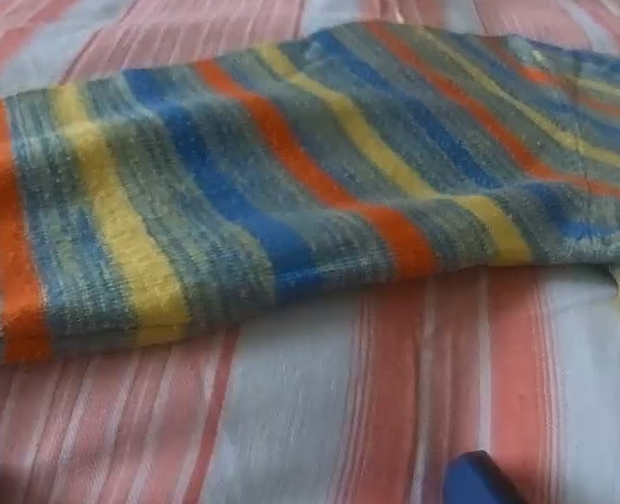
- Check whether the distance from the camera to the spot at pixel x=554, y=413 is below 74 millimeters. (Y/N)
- N.
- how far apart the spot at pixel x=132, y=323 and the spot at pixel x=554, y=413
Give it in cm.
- Just about 9.1 centimeters.
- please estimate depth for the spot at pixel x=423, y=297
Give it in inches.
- It's 4.9 inches away.
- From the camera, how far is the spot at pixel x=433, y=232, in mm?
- Somewhere near 131 millimeters.
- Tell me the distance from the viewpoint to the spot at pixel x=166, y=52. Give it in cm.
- Depth: 19.7 centimeters.
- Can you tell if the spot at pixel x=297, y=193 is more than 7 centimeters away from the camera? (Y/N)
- Y.
